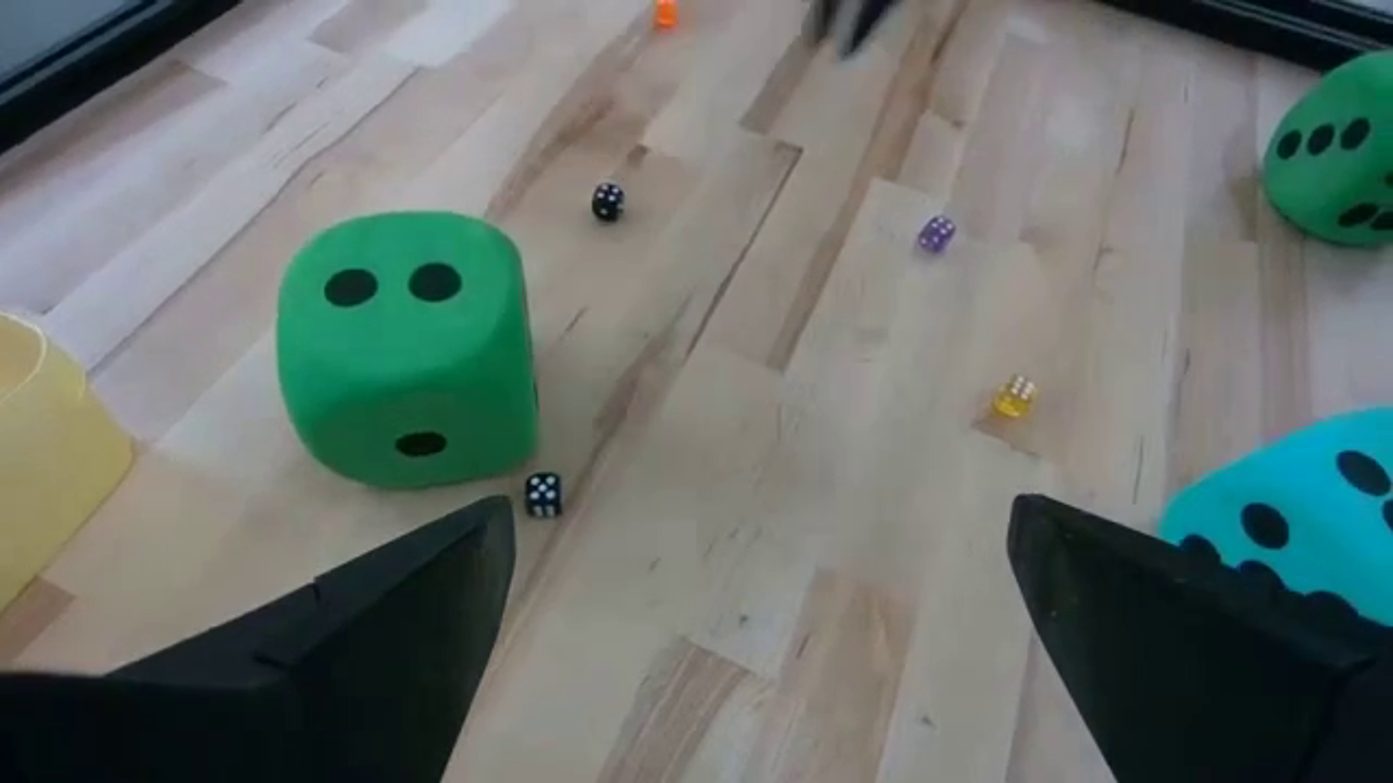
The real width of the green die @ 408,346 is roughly 0.079 meters.
